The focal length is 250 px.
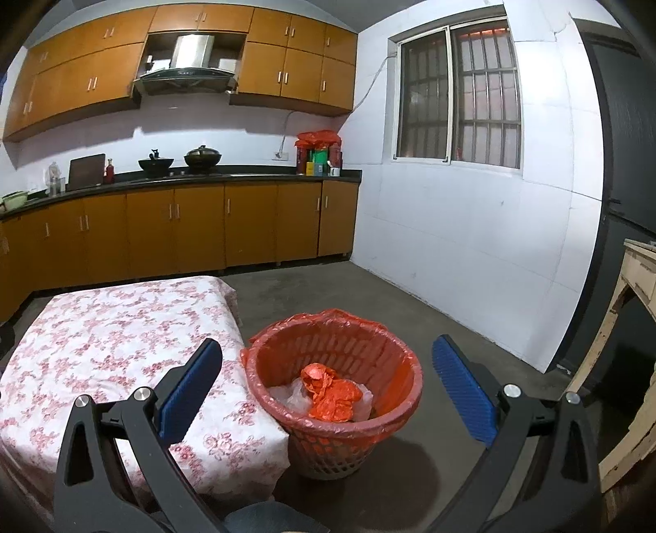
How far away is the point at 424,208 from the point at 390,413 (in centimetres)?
155.6

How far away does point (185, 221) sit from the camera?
5.164 ft

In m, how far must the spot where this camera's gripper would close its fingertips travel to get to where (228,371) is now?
0.278

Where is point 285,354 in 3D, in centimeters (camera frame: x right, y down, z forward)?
(-8.0, 16.7, 45.6)

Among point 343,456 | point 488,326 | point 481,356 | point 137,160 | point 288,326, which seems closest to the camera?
point 343,456

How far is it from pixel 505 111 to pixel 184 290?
1.917 metres

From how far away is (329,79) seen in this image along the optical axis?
1.868m

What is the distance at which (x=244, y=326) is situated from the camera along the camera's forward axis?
4.248ft

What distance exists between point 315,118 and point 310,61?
66.0 centimetres

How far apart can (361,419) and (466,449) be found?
54.7 cm

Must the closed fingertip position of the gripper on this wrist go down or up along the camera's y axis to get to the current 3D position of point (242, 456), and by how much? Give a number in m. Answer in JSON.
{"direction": "down", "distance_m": 0.174}

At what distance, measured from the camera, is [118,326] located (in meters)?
0.371

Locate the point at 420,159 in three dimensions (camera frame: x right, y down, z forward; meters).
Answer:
(0.678, -0.781, 1.633)

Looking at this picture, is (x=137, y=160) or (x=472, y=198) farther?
(x=137, y=160)

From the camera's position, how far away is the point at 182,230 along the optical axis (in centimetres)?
158.1

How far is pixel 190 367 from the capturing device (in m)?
0.082

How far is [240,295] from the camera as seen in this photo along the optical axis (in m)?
1.610

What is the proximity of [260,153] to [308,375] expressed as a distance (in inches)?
88.16

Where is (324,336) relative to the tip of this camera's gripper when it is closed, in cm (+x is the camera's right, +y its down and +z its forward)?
(-0.7, 10.6, 37.3)

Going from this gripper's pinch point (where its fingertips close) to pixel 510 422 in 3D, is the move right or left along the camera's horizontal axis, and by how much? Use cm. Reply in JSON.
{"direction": "right", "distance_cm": 5.2}

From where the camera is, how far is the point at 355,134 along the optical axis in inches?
84.04

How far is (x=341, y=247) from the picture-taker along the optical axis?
2320 mm

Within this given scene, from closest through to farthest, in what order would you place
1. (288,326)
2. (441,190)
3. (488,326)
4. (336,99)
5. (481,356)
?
(288,326)
(481,356)
(488,326)
(441,190)
(336,99)

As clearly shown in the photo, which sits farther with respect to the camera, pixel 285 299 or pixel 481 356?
pixel 285 299

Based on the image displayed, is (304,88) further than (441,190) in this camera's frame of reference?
Yes

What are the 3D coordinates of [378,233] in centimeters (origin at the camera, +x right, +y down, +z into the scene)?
(41.9, -27.2, 205.2)

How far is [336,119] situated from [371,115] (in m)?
0.566
